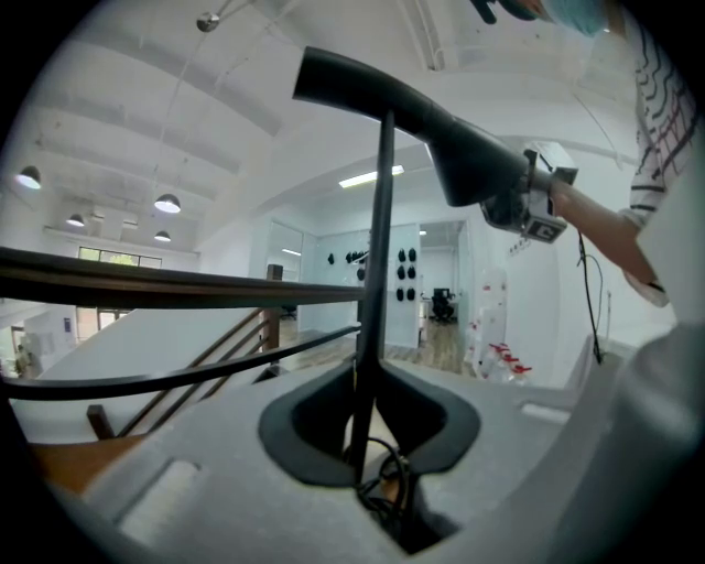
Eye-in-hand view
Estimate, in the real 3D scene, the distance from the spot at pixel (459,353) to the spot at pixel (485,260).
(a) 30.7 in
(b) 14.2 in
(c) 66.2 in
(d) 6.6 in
c
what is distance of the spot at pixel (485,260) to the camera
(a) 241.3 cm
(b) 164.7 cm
a
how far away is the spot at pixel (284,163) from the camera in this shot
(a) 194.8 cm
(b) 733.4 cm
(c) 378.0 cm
a
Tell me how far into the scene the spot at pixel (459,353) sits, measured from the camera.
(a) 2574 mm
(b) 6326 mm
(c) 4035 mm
a
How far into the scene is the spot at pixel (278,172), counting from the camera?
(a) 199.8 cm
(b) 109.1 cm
a
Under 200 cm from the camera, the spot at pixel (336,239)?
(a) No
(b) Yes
a
